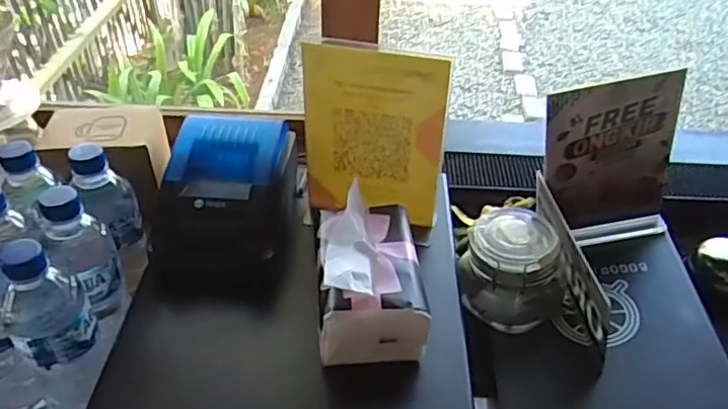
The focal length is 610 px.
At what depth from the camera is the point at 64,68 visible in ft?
8.291

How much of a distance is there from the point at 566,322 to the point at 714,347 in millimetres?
142

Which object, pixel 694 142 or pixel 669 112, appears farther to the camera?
pixel 694 142

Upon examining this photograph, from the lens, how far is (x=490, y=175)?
87.6 centimetres

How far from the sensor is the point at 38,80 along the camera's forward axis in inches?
93.61

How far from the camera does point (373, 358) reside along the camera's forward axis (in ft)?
1.809

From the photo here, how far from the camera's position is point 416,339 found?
21.08 inches

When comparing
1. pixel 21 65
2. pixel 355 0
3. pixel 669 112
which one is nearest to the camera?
pixel 669 112

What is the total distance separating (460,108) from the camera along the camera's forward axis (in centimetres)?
288.0

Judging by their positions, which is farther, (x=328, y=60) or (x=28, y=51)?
(x=28, y=51)

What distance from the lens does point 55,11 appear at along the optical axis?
2.435 metres

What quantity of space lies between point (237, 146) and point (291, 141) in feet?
0.250

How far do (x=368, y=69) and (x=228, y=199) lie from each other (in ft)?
0.612

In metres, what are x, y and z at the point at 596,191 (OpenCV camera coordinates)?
(0.289, -0.016, 0.761)

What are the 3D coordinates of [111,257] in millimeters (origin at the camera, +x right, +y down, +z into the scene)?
(-233, 49, 565)

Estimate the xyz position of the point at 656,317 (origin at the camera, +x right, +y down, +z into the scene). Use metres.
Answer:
(0.310, 0.120, 0.649)

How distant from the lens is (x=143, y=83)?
2.443 meters

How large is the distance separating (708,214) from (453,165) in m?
0.345

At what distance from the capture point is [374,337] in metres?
0.531

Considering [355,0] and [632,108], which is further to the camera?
[355,0]

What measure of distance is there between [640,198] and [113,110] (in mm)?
626

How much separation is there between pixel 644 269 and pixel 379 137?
348mm

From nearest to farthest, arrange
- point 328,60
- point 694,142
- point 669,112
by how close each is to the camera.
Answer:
point 328,60 < point 669,112 < point 694,142
